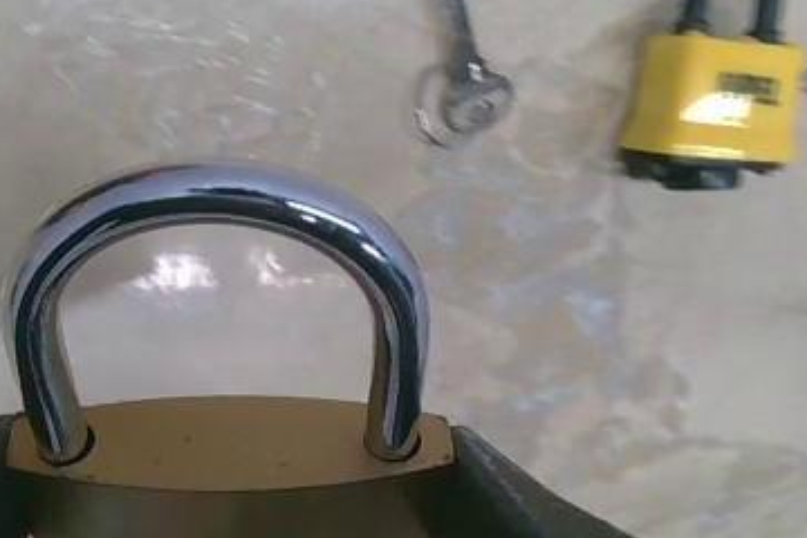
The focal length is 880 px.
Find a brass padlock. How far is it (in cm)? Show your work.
Position in the image: (214, 516)
Edges: (24, 403), (419, 397)
Size in the image = √((419 - 24)² + (403 - 397)²) = 395 px
Real size ≈ 5.4 cm
Distance = focal length × real size / size in the image = 880 × 5.4 / 395 = 12.0 cm
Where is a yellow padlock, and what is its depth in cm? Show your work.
Position in the image: (711, 117)
Edges: (643, 56), (799, 75)
Size in the image = √((799 - 643)² + (75 - 56)²) = 157 px
Real size ≈ 4.5 cm
Distance = focal length × real size / size in the image = 880 × 4.5 / 157 = 25.2 cm
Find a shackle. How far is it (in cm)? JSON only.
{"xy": [254, 196], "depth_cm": 9.7}
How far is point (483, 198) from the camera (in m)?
0.26
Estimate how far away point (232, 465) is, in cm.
12.8
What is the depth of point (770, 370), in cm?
33.8
